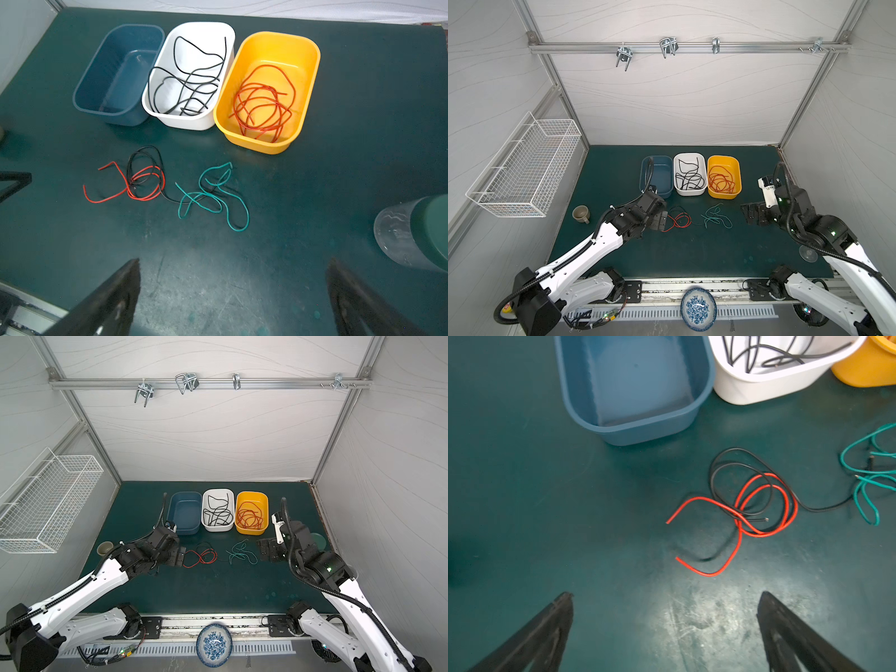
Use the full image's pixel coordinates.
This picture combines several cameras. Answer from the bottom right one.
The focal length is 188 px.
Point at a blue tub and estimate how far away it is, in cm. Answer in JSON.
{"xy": [645, 435], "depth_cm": 22.6}
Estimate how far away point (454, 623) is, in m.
0.24
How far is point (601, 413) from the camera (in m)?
0.26
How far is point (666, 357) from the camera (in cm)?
27.2
